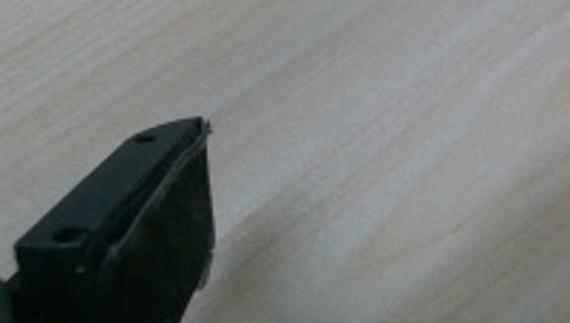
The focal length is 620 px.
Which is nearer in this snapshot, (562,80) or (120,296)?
(120,296)

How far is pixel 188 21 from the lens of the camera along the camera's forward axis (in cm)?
14.2

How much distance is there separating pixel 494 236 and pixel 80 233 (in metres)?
0.076

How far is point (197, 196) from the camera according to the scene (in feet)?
0.304

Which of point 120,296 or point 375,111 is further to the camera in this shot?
point 375,111

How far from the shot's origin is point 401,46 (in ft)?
0.433

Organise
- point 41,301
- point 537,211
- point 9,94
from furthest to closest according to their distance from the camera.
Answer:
point 9,94 → point 537,211 → point 41,301

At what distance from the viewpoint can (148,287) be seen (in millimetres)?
78

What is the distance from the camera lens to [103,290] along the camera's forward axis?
0.225 feet

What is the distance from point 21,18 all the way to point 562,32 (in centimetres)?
12.2

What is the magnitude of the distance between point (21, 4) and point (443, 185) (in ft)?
0.342

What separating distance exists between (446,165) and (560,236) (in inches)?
1.01

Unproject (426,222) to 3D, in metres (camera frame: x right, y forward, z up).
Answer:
(0.028, 0.118, -0.012)

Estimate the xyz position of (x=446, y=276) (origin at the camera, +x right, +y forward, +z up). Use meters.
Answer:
(0.030, 0.114, -0.021)

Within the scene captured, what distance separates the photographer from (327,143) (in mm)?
126

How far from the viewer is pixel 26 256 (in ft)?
0.227

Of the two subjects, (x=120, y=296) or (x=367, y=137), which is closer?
(x=120, y=296)

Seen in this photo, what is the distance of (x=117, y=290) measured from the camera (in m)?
0.071

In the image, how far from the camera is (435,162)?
0.399 ft

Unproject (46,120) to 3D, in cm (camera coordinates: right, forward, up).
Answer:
(-4.9, 13.7, 0.9)

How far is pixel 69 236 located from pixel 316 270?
0.056 m

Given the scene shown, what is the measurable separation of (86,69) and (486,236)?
0.092 metres

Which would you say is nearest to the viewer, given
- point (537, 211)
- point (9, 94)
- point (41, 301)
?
point (41, 301)
